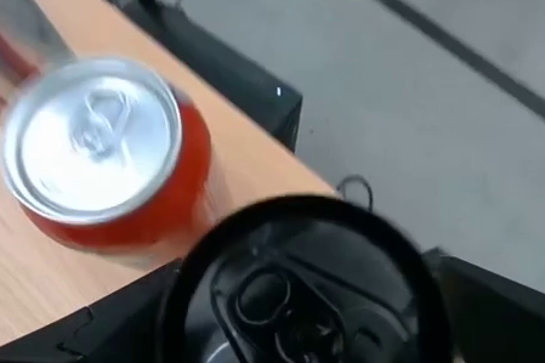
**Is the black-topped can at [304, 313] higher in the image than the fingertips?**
No.

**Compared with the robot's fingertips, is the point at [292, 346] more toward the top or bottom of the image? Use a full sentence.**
The point at [292, 346] is closer to the bottom edge than the robot's fingertips.

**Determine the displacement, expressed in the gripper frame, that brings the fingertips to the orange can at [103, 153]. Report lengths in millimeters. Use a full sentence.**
The TCP reaches the orange can at [103, 153] after a tool-frame translation of 63 mm to the left, 29 mm up and 18 mm forward.

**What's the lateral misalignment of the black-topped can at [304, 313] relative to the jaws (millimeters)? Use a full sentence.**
The sideways correction needed to align the end effector with the black-topped can at [304, 313] is 6 mm to the left.

